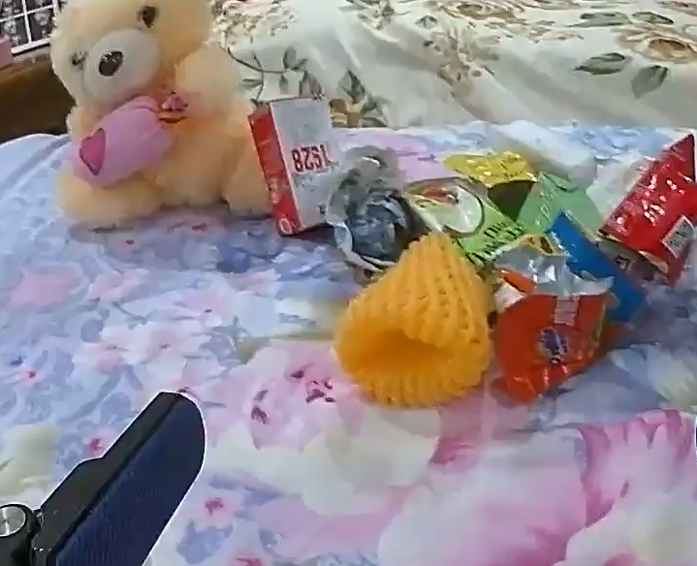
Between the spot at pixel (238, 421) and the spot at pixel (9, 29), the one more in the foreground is the spot at pixel (238, 421).
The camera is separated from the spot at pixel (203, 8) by 38.1 cm.
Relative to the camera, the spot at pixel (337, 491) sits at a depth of 22.9 cm.
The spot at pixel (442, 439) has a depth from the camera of 24.6 cm.
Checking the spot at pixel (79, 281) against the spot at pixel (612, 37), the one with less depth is the spot at pixel (79, 281).
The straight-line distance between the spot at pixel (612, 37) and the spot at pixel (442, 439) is 78.9 cm.
